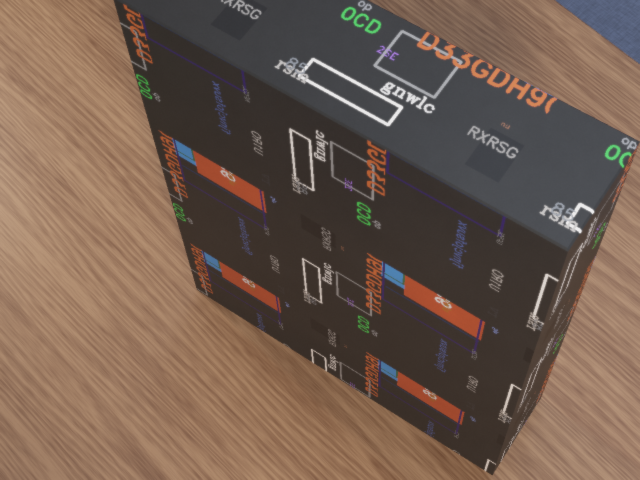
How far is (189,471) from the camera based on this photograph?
2.176 feet

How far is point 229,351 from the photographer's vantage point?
69.5 cm

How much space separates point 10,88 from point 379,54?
1.304 feet

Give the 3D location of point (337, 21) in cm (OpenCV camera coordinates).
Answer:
(0.7, -8.3, 46.3)

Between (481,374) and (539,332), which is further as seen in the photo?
(481,374)

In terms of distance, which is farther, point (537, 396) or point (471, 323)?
point (537, 396)

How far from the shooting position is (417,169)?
43.4cm

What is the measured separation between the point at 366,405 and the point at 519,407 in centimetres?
12.1

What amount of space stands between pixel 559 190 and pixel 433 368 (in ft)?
0.581

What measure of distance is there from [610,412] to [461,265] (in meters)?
0.239

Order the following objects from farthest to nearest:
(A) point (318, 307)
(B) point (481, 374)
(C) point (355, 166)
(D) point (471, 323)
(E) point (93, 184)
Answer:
(E) point (93, 184) > (A) point (318, 307) > (B) point (481, 374) > (D) point (471, 323) > (C) point (355, 166)

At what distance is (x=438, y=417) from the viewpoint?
634 millimetres

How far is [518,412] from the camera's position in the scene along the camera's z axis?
589 mm

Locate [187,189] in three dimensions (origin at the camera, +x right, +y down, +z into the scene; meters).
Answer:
(-0.065, -0.025, 0.590)

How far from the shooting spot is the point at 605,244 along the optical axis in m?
0.719

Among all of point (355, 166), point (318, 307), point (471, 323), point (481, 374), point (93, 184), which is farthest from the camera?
point (93, 184)

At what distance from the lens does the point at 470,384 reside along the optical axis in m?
0.569

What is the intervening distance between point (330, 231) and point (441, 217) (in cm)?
8.4

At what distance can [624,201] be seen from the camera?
731 millimetres

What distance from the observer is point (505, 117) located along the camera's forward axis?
1.445 feet

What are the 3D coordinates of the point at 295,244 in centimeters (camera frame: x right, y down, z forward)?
(-1.1, 0.2, 56.2)

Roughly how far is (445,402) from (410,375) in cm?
2.2

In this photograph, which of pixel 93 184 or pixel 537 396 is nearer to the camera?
pixel 537 396
